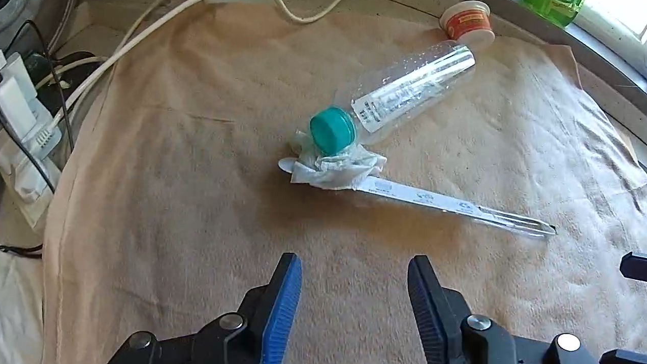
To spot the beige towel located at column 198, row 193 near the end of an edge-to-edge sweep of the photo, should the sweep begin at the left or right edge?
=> right
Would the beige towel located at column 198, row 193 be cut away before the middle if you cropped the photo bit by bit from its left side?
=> yes
